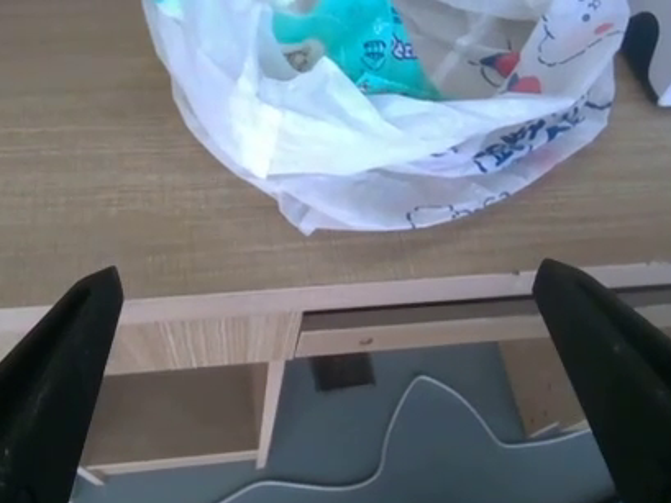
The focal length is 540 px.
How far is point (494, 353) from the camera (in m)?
1.075
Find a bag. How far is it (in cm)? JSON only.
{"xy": [407, 115], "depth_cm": 26.3}
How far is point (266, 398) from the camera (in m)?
0.580
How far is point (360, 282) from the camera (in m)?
0.300
